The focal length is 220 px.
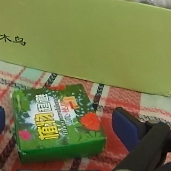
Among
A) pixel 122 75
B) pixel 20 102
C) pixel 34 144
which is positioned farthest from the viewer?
pixel 122 75

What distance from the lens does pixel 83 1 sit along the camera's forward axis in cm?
16.9

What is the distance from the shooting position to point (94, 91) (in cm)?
21.3

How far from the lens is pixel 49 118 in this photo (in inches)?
6.16

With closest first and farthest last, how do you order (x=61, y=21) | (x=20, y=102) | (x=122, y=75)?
(x=20, y=102) < (x=61, y=21) < (x=122, y=75)

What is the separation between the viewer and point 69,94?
0.177 m

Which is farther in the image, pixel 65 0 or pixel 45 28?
pixel 45 28

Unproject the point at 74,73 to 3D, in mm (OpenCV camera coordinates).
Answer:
(-10, -12, 219)

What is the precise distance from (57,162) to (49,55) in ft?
0.342

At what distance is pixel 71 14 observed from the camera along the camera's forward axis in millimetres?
178

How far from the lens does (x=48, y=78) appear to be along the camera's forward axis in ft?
0.722

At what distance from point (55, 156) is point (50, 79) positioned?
92 millimetres

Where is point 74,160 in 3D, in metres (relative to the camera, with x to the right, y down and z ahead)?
(-0.006, 0.055, 0.154)

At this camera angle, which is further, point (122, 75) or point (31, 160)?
point (122, 75)

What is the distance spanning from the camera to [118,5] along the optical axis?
166 mm

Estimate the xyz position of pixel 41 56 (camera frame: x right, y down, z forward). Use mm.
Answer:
(-43, -28, 214)

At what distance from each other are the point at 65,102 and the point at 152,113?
0.084m

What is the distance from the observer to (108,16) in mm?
173

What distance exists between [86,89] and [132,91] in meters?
0.046

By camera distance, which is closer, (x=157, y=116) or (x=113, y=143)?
(x=113, y=143)

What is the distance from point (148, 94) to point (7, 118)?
13.5 centimetres

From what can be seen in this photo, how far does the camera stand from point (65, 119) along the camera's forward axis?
159mm

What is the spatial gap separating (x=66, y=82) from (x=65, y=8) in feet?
0.242
